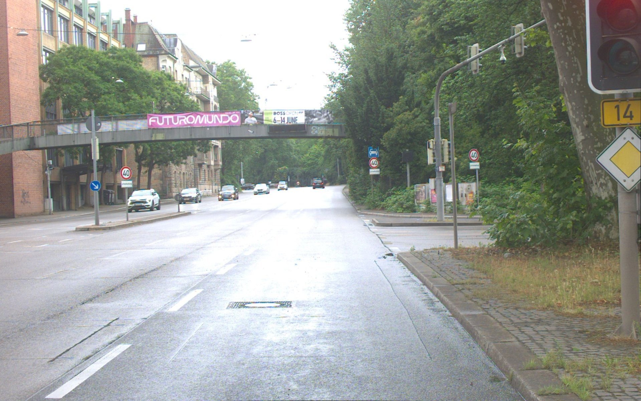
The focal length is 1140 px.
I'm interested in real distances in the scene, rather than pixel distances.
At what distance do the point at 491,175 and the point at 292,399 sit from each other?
5276cm

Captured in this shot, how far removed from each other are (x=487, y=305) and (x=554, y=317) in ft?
4.22

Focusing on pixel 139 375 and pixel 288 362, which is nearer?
pixel 139 375

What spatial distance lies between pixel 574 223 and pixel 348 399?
44.0 feet

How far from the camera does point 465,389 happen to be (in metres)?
8.54

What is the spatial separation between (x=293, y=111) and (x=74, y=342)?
6370 centimetres

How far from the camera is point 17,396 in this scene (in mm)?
8380

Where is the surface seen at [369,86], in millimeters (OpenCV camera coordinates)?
(2910, -6250, 65290)

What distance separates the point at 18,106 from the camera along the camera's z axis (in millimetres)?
77974

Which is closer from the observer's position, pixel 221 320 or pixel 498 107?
pixel 221 320

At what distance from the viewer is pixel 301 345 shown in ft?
35.9

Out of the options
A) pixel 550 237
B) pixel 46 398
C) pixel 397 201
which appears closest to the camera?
pixel 46 398

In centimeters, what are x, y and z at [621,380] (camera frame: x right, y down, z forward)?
(217, 131, 818)

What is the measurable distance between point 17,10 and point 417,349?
7212cm

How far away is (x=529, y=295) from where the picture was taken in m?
13.8

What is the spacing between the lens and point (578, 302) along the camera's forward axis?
11.7 meters

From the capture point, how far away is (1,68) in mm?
77979

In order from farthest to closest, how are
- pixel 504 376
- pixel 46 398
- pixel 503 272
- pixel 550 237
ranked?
pixel 550 237
pixel 503 272
pixel 504 376
pixel 46 398

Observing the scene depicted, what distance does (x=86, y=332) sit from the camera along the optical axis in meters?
12.3

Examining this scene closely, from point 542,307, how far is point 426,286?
4577 millimetres

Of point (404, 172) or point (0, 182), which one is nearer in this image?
point (404, 172)

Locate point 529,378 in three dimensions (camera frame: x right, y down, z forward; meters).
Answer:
(1.56, 1.33, 8.46)

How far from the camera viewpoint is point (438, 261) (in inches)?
803
